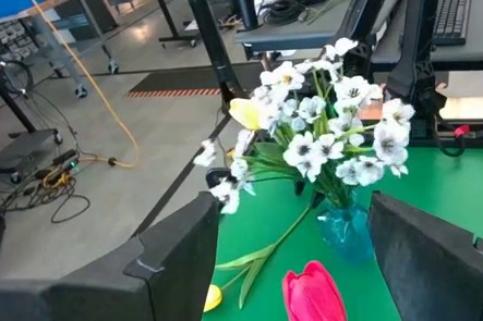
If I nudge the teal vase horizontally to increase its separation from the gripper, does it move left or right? right
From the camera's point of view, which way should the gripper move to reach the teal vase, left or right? right
